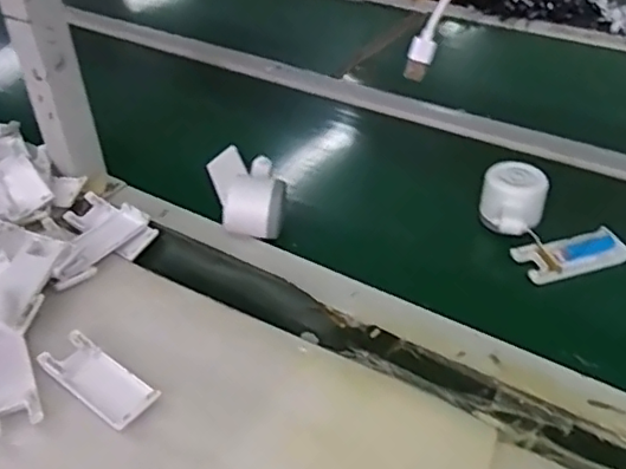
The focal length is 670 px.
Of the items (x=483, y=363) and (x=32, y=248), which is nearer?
(x=483, y=363)

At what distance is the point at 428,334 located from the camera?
0.549m

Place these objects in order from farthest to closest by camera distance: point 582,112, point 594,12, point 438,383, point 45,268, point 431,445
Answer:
point 594,12 → point 582,112 → point 45,268 → point 438,383 → point 431,445

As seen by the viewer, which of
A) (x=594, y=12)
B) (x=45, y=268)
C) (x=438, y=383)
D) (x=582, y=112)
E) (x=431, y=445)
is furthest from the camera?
(x=594, y=12)

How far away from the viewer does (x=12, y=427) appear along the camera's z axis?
0.476 m

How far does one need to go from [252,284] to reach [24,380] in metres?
0.197

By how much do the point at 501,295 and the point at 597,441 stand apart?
0.181 meters

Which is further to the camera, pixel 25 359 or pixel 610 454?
pixel 25 359

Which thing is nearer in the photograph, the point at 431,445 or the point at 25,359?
the point at 431,445

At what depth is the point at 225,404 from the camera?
1.603 feet

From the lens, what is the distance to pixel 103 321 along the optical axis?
1.832 feet

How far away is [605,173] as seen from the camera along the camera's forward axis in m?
0.754

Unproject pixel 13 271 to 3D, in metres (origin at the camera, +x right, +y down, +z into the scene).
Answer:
(-0.255, 0.031, 0.565)

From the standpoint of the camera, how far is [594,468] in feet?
1.487

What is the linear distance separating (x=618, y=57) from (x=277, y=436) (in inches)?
30.43

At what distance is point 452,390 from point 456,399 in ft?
0.039

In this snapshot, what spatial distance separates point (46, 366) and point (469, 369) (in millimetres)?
327

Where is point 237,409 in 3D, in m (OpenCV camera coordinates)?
(-0.055, 0.127, 0.485)

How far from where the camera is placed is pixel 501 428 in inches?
18.66

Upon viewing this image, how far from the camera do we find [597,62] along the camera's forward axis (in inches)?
38.03

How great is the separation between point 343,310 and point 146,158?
432 millimetres

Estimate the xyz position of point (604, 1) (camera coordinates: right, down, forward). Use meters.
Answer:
(0.479, -0.383, 1.104)

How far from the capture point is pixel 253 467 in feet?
1.446
